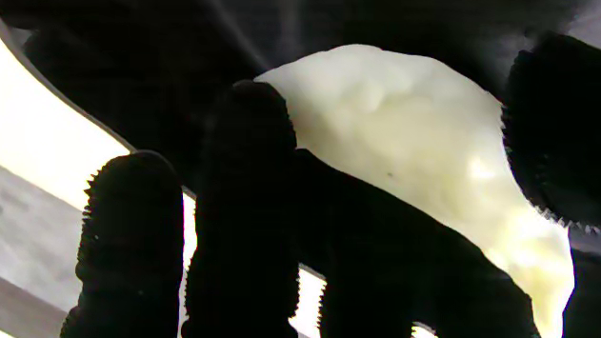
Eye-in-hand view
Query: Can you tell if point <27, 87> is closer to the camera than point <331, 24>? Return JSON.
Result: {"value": false}
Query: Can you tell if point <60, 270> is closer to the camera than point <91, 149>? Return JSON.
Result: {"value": false}
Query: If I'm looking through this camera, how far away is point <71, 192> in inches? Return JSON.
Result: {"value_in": 12.8}
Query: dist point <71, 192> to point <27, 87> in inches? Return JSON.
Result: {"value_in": 5.0}
